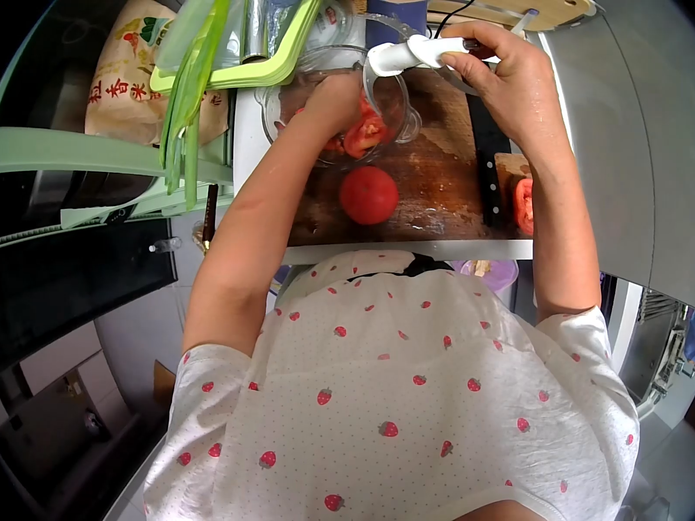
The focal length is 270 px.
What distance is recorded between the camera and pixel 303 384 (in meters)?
0.15

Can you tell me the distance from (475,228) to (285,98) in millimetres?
384

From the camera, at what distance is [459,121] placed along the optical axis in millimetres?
366

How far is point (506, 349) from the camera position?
164 mm

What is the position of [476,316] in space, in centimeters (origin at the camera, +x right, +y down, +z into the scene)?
(10.3, 4.5, 19.4)

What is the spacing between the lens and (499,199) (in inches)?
14.43

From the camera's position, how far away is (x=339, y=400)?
0.14m

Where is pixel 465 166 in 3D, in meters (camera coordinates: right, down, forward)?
(0.186, -0.152, 0.379)

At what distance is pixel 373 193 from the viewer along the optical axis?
13.71 inches

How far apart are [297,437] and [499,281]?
1.33 meters

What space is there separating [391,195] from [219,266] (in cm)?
24.2

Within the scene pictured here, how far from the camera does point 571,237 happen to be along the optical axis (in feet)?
0.54

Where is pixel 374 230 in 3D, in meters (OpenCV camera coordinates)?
(0.041, -0.047, 0.414)

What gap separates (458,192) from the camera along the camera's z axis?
1.272 ft

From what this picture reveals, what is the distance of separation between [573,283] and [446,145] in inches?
11.22

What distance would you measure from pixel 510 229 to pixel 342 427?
407 millimetres

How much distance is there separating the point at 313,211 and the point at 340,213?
0.142ft

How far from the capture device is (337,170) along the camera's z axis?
0.41 metres
